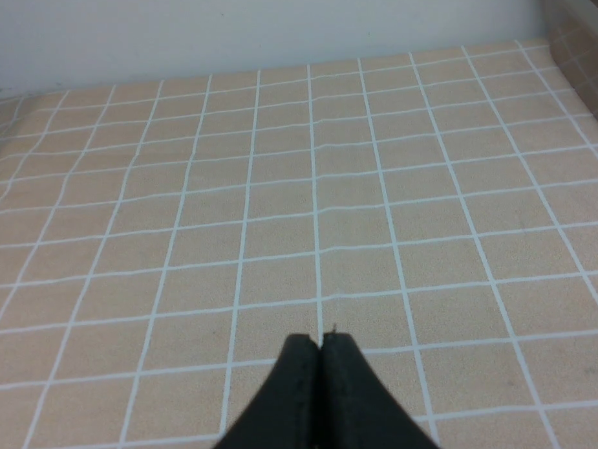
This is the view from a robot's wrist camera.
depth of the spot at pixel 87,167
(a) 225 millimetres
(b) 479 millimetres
b
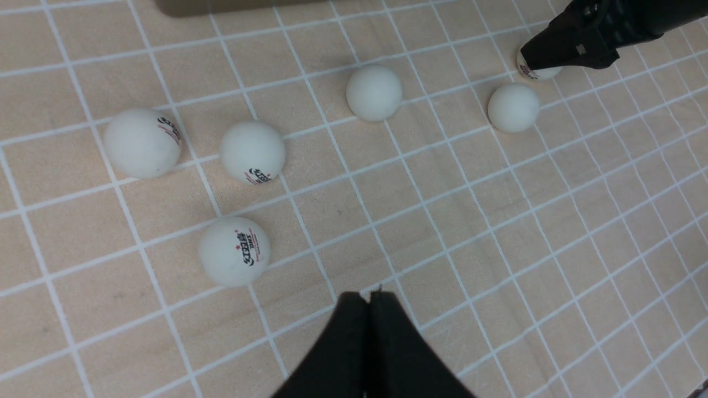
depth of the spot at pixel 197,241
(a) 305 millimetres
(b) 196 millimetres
a
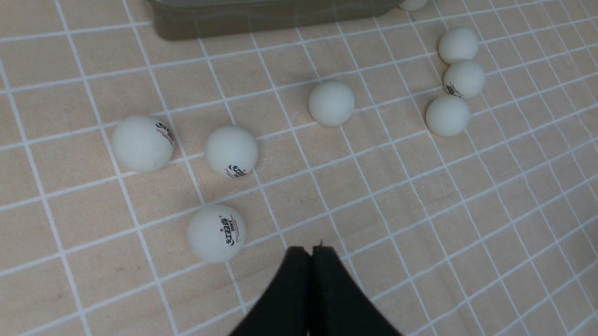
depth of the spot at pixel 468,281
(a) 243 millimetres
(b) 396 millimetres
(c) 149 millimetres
b
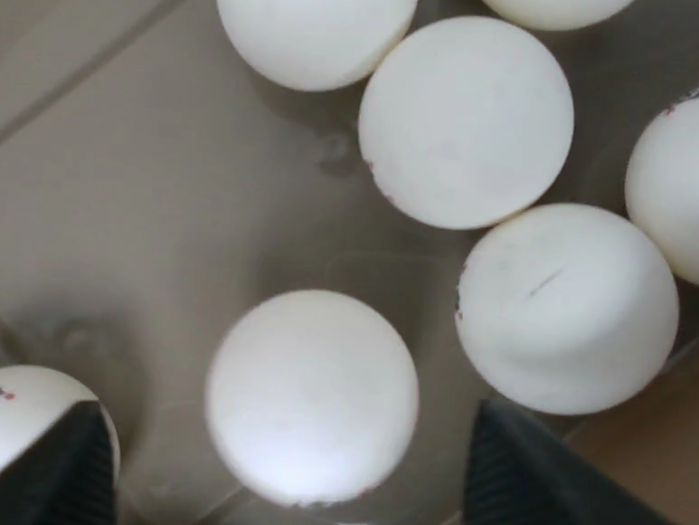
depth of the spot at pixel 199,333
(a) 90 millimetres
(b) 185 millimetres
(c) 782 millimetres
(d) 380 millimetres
b
